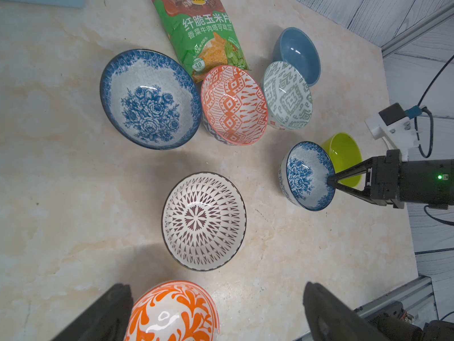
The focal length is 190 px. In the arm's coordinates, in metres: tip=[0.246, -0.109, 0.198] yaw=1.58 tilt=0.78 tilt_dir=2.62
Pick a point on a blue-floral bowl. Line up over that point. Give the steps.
Blue-floral bowl: pixel (151, 101)
Spot straight below the gripper: (149, 240)
Offset right in the picture ≈ -0.008 m
Offset up in the picture ≈ 0.187 m
Picture right, in the arm's axes = (cos(yaw), sin(yaw)) = (cos(1.58), sin(1.58)) = (-0.009, 1.000)
Picture up, in the arm's axes = (-sin(yaw), cos(yaw)) = (-1.000, -0.009)
Move = offset right × picture right + offset up × picture up = -0.008 × (-0.009, 1.000) + 0.187 × (-1.000, -0.009) = (-0.187, -0.010) m
Target = tip + move = (0.246, -0.109) + (-0.187, -0.010) = (0.059, -0.119) m
Length of the move = √((-0.187)² + (-0.010)²) = 0.187 m
Lined up already (within 0.02 m)? 0.187 ≥ 0.02, so no
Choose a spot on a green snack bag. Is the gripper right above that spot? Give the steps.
Green snack bag: pixel (196, 22)
Spot straight below the gripper: (149, 240)
Offset right in the picture ≈ 0.047 m
Offset up in the picture ≈ 0.305 m
Picture right, in the arm's axes = (cos(yaw), sin(yaw)) = (cos(1.58), sin(1.58)) = (-0.009, 1.000)
Picture up, in the arm's axes = (-sin(yaw), cos(yaw)) = (-1.000, -0.009)
Move = offset right × picture right + offset up × picture up = 0.047 × (-0.009, 1.000) + 0.305 × (-1.000, -0.009) = (-0.305, 0.044) m
Target = tip + move = (0.246, -0.109) + (-0.305, 0.044) = (-0.059, -0.065) m
Length of the move = √((-0.305)² + 0.044²) = 0.308 m
Lined up (within 0.02 m)? 0.308 ≥ 0.02, so no
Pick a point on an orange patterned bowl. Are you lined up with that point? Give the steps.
Orange patterned bowl: pixel (234, 118)
Spot straight below the gripper: (149, 240)
Offset right in the picture ≈ 0.130 m
Offset up in the picture ≈ 0.185 m
Picture right, in the arm's axes = (cos(yaw), sin(yaw)) = (cos(1.58), sin(1.58)) = (-0.009, 1.000)
Picture up, in the arm's axes = (-sin(yaw), cos(yaw)) = (-1.000, -0.009)
Move = offset right × picture right + offset up × picture up = 0.130 × (-0.009, 1.000) + 0.185 × (-1.000, -0.009) = (-0.186, 0.128) m
Target = tip + move = (0.246, -0.109) + (-0.186, 0.128) = (0.060, 0.019) m
Length of the move = √((-0.186)² + 0.128²) = 0.226 m
Lined up (within 0.02 m)? 0.226 ≥ 0.02, so no
